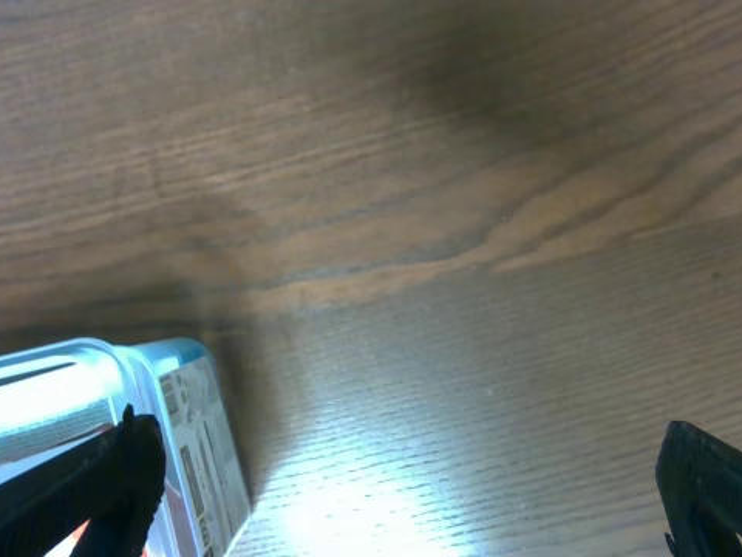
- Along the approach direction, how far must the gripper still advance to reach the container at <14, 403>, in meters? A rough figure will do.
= 0.10
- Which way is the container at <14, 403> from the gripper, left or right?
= left
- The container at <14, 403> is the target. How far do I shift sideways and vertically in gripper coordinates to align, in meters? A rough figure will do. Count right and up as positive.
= [-0.17, -0.07]
